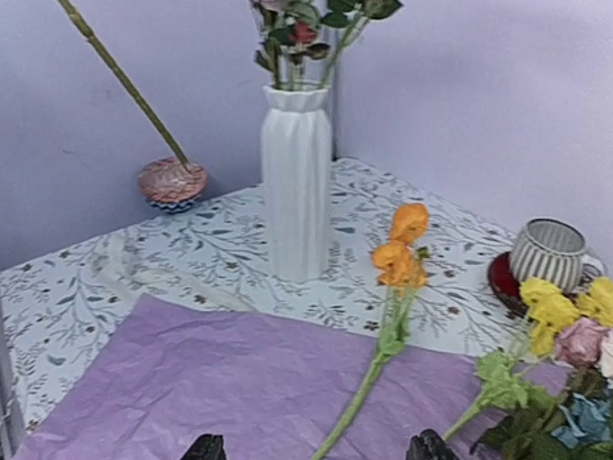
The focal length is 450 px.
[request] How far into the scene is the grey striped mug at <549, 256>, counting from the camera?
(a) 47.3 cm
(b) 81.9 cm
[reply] a
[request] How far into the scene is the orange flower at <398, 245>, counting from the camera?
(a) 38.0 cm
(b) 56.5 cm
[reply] b
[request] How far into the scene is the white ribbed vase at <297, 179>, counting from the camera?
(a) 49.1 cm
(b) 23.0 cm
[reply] a
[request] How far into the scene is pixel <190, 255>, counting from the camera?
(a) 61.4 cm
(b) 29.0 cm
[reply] a
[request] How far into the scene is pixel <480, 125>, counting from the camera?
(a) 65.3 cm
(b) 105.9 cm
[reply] a
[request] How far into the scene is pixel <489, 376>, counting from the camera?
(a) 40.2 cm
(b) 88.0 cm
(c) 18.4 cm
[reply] a
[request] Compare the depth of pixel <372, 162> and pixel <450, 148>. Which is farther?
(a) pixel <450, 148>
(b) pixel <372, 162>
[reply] b
